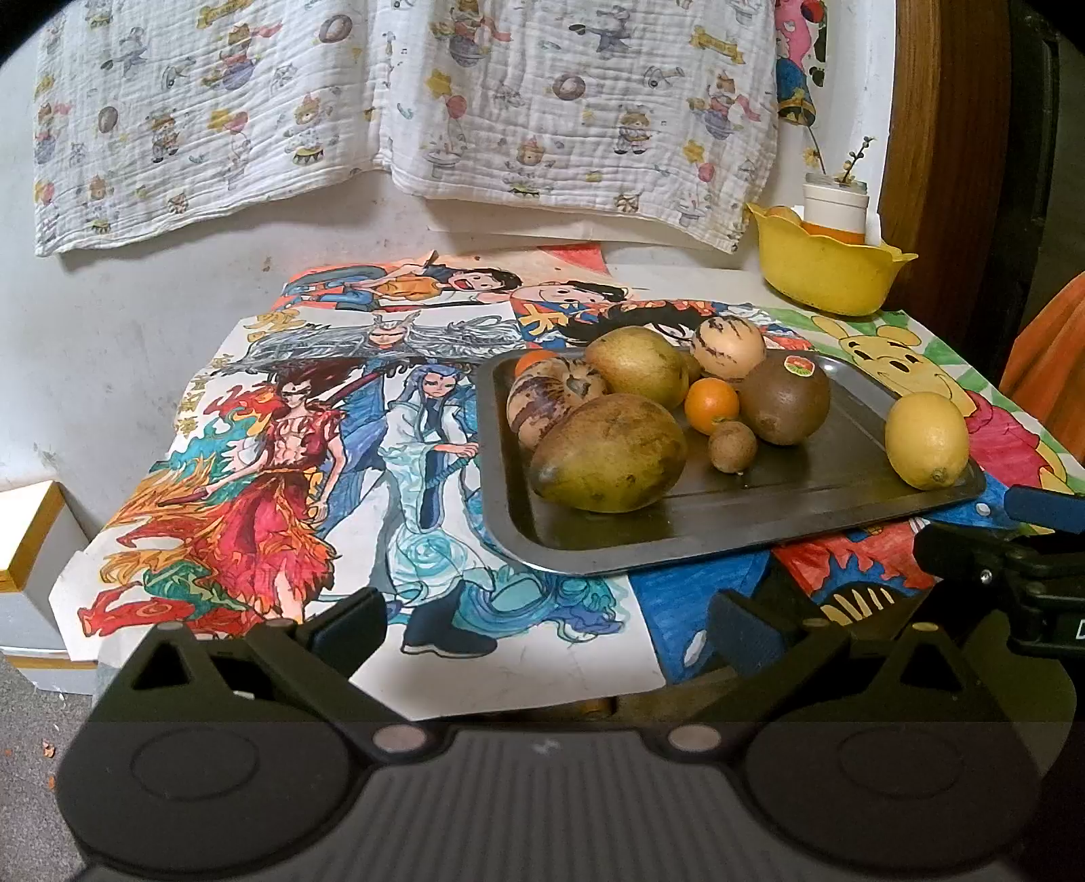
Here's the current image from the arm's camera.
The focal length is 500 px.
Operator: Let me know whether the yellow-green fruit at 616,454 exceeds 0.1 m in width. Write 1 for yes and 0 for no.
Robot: 0
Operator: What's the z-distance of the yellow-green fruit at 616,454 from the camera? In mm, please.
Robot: Around 199 mm.
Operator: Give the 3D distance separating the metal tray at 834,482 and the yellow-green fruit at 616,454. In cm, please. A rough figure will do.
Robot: Around 15 cm.
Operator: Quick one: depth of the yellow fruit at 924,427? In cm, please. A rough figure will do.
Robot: Around 22 cm.
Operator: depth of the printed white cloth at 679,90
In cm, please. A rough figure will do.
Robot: Around 44 cm.
